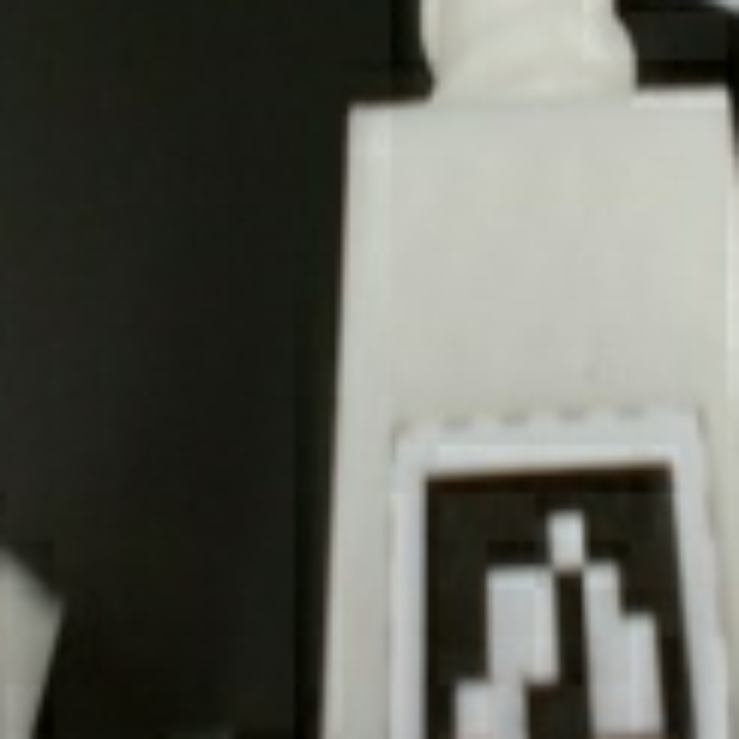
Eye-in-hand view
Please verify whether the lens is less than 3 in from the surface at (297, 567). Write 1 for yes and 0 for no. 0
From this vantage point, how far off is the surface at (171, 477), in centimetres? It's about 18.5 cm away.
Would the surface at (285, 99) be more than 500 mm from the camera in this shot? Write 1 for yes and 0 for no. 0
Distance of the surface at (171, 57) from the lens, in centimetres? 20.4 cm from the camera.
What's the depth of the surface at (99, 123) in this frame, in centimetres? Somewhere near 20.3 cm.
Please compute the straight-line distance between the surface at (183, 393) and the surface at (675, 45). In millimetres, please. My estimate is 106 mm.
